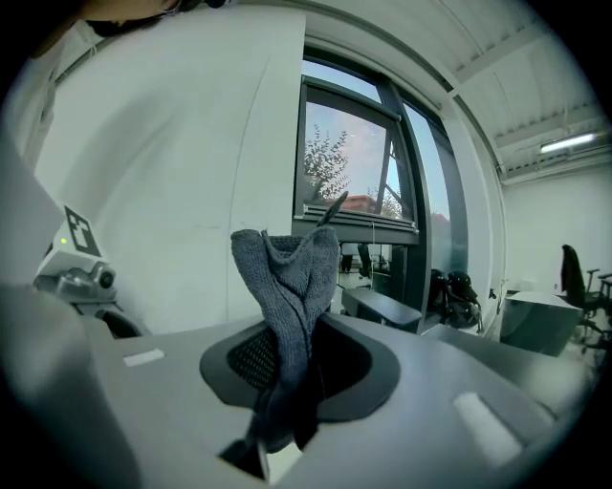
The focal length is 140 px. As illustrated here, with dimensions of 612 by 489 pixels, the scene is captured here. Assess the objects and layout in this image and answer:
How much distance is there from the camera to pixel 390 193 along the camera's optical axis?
756mm

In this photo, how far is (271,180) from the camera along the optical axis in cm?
26.7

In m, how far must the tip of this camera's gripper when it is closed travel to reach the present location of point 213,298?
0.20

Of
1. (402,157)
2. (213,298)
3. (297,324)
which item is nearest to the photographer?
(297,324)

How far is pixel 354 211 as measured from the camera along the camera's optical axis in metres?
0.63

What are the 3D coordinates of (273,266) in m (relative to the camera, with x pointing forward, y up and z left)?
(0.082, -0.016, 0.017)

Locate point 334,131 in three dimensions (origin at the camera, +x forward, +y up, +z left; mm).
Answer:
(689, 616, -178)

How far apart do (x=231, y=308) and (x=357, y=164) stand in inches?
32.93

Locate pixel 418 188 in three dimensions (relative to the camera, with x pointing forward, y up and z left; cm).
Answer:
(70.7, 31.4, -70.1)

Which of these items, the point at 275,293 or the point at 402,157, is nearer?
the point at 275,293

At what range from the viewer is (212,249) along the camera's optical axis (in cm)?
23.5

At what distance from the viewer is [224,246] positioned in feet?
0.79

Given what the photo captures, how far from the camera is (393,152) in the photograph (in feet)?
2.59

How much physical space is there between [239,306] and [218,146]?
1.060ft

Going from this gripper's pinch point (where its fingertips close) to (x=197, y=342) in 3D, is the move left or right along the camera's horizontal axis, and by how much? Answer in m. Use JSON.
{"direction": "left", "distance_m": 0.041}

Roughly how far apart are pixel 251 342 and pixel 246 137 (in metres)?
0.35

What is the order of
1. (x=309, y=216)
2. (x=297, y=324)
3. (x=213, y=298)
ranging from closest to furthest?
(x=297, y=324) → (x=213, y=298) → (x=309, y=216)

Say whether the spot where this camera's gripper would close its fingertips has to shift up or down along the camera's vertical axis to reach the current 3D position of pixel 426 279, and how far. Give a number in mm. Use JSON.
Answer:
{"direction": "down", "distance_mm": 167}

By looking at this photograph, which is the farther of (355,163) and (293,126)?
(355,163)

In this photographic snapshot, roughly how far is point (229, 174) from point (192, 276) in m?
0.21

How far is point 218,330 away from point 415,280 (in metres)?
0.97

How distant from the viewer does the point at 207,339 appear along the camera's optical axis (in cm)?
5.5

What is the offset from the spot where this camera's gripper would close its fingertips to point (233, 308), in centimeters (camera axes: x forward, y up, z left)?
(12.9, -7.1, 11.9)

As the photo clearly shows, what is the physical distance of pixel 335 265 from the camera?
9.1 centimetres

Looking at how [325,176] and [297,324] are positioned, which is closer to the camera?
[297,324]

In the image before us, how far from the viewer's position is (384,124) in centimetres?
76.6

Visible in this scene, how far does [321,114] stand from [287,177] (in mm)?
745
